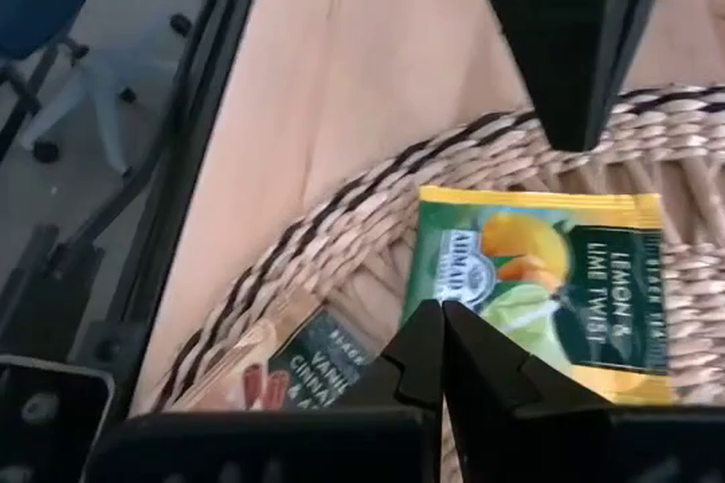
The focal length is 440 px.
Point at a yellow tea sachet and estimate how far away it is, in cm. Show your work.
Position in the image: (541, 256)
Edge pixels: (409, 290), (662, 300)
Size in pixels = √((662 - 409)² + (300 - 290)²) = 253 px
True size ≈ 6.9 cm
Depth = focal length · true size / size in pixels = 440 · 6.9 / 253 = 12.0 cm
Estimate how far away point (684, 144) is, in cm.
13.9
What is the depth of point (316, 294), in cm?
13.9
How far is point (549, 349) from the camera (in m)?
0.115
